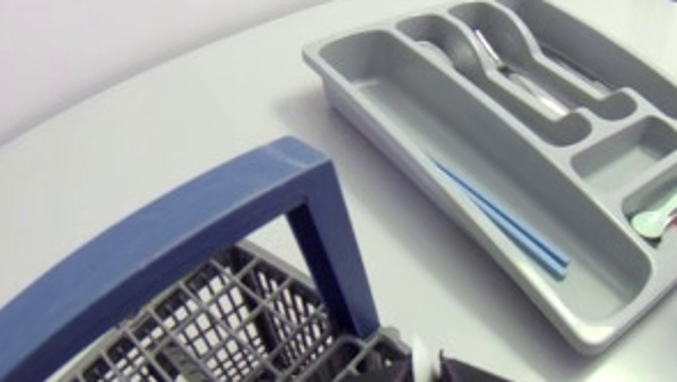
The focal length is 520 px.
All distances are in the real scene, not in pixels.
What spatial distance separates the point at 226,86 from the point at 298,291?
1.277 ft

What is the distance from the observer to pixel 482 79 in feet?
1.577

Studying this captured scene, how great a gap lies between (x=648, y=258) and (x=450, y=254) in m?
0.137

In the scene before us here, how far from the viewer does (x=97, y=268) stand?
9.6 cm

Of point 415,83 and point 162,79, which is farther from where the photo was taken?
point 162,79

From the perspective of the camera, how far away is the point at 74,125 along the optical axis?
0.537 meters

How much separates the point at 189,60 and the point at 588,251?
48.7cm

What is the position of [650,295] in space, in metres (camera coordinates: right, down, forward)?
(0.189, 0.063, 0.273)

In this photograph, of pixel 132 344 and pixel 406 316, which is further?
pixel 406 316

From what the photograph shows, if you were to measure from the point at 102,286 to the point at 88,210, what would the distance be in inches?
15.20

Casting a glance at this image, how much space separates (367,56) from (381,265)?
233 mm

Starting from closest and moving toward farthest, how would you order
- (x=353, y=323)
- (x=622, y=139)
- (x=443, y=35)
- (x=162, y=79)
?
(x=353, y=323) → (x=622, y=139) → (x=443, y=35) → (x=162, y=79)

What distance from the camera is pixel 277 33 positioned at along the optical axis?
625 millimetres

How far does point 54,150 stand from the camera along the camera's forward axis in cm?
50.9

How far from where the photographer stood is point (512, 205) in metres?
0.381

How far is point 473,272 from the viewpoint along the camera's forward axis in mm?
344

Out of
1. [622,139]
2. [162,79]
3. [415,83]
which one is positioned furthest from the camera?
[162,79]

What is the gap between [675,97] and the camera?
414 mm

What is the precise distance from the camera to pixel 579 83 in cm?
45.4

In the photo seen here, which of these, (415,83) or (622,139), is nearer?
(622,139)

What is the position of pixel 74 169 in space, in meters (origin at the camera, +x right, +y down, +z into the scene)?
(-0.267, -0.026, 0.479)

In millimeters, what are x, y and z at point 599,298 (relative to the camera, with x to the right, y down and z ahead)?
(174, 71, 312)

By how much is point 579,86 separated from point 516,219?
18.0cm
